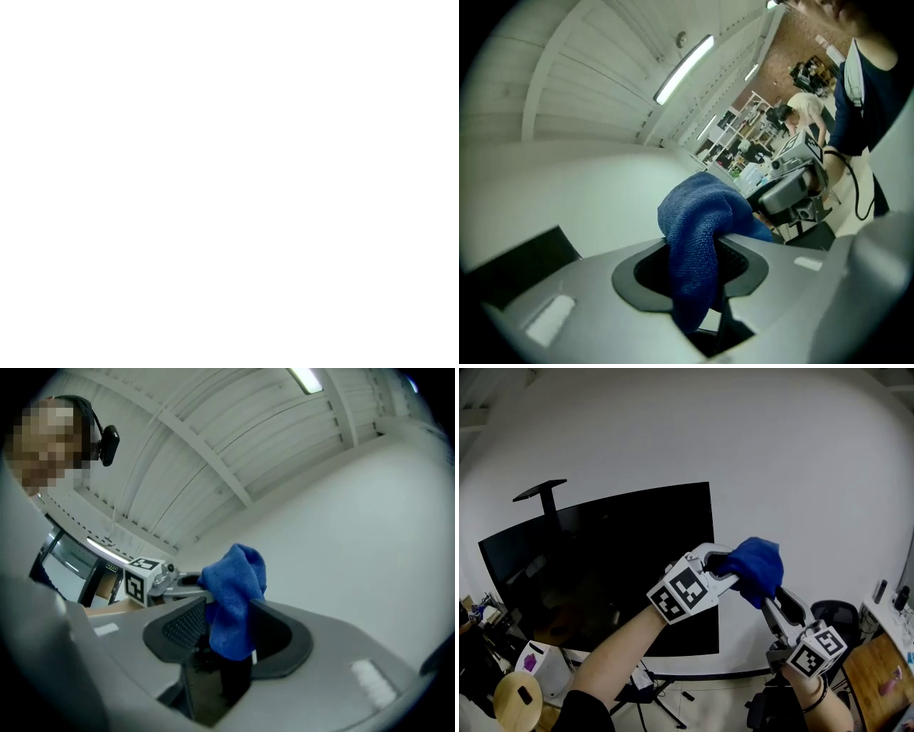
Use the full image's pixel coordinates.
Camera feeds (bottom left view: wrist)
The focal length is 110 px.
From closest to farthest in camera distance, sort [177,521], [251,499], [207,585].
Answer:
[207,585], [251,499], [177,521]

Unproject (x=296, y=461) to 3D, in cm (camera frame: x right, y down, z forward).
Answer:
(84.1, -106.7, 98.5)

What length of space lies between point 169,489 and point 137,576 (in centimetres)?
156.3

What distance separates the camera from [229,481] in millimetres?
1089

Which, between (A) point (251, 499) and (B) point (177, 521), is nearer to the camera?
(A) point (251, 499)

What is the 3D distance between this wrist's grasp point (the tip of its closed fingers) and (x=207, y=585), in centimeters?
6.6

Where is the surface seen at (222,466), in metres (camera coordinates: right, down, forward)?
(-0.069, -0.865, 0.986)

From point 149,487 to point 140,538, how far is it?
37.99 inches

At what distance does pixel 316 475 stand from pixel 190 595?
4.743ft

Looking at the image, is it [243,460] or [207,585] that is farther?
[243,460]

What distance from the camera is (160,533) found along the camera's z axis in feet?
6.13

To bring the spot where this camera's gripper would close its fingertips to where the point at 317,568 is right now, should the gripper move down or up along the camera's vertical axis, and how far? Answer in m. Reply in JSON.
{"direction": "down", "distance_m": 0.068}

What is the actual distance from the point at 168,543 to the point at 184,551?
45.4cm

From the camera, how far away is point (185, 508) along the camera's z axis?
4.934 feet

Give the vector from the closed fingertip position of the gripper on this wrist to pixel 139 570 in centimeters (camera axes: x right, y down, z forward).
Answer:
(-14.7, -1.5, 4.5)

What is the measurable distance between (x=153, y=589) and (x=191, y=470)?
1.43 meters

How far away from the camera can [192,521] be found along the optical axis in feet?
5.61

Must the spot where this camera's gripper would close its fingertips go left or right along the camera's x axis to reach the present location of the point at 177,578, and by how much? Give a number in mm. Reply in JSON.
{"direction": "left", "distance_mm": 99}

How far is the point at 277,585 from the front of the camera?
658 millimetres

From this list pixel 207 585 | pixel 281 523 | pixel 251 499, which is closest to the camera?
pixel 207 585

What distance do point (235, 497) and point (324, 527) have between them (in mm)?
1139

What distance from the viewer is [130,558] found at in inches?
99.29

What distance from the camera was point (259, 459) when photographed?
102.7 cm

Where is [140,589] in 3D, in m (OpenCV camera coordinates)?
(-0.146, 0.069, 0.143)

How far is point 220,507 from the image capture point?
152.6 centimetres

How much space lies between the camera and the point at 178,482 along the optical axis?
47.40 inches

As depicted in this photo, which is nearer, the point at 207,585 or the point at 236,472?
the point at 207,585
